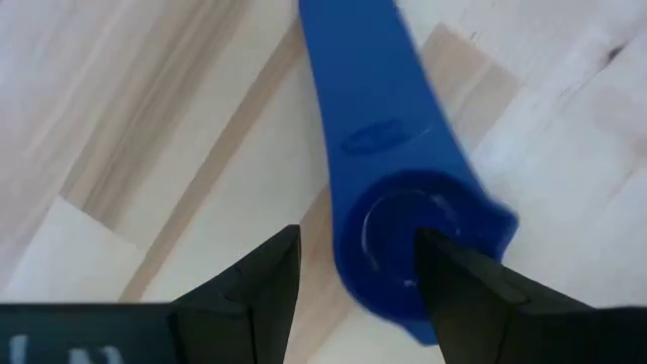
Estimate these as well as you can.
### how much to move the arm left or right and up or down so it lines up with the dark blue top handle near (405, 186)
18 mm to the right, 14 mm up

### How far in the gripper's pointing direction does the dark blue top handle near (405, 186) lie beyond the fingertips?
around 12 mm

